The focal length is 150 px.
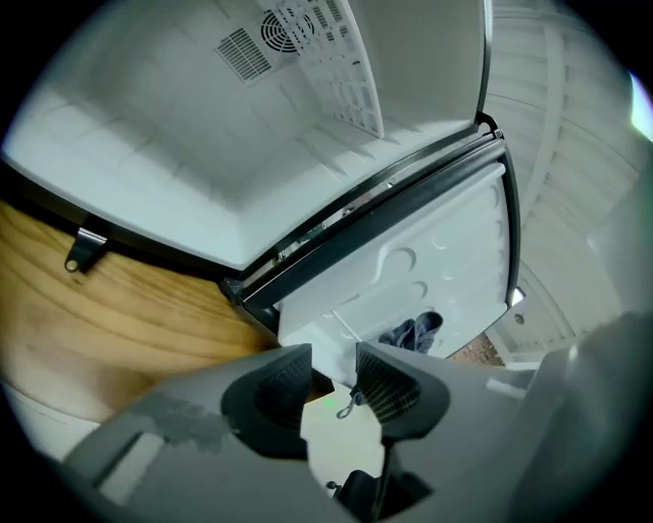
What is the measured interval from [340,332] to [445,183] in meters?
0.244

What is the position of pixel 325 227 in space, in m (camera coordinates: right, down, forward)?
(-0.008, -0.042, 0.165)

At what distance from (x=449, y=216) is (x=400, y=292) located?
124 millimetres

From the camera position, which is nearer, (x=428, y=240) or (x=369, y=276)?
(x=369, y=276)

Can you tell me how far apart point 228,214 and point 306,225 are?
143 mm

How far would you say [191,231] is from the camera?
0.453ft

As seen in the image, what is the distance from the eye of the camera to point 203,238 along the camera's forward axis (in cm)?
15.2

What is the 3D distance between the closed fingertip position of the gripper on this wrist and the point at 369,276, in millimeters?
54

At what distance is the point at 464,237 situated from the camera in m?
0.181

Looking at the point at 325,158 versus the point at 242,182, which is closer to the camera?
the point at 325,158

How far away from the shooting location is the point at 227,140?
19.9 cm

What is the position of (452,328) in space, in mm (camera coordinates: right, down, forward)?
(255, 134, 267)

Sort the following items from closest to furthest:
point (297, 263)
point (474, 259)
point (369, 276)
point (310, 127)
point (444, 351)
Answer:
1. point (369, 276)
2. point (297, 263)
3. point (474, 259)
4. point (310, 127)
5. point (444, 351)

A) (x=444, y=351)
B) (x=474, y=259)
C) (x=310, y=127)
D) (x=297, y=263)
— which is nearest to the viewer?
(x=297, y=263)

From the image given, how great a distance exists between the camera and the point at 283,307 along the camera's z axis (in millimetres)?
181

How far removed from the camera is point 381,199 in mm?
149

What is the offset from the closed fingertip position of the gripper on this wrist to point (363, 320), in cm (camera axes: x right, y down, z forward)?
(3.9, 2.9, 11.4)

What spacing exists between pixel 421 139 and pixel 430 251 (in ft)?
0.482

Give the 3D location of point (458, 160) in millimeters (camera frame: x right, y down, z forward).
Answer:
(146, -122, 128)

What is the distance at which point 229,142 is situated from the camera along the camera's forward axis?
20.3 centimetres

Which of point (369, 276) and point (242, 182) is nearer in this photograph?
point (369, 276)

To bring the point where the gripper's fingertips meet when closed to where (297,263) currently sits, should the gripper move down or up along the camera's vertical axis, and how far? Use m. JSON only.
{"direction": "up", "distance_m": 0.056}

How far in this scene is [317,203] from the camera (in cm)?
17.0

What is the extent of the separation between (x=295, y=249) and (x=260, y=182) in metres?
0.150

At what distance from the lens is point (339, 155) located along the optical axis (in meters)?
0.177

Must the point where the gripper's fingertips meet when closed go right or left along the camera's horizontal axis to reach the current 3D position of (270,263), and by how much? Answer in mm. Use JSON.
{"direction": "left", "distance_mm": 86}

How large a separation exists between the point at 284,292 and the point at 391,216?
149mm
